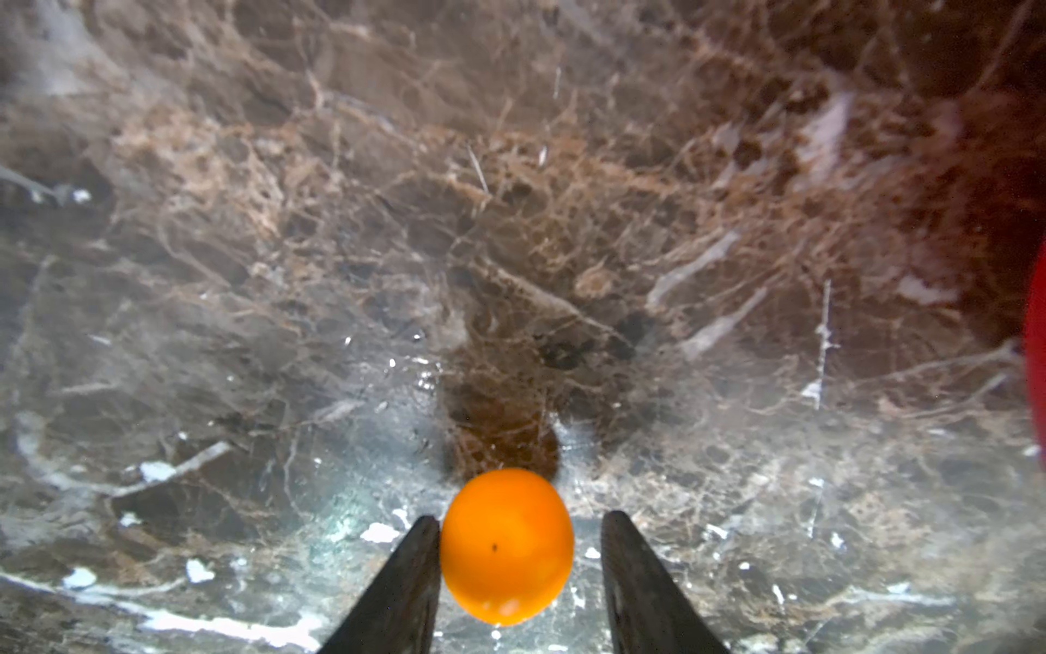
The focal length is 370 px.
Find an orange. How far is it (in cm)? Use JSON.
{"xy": [506, 537], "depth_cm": 8.3}
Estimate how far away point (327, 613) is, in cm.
12.8
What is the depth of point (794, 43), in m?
0.07
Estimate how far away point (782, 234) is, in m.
0.08
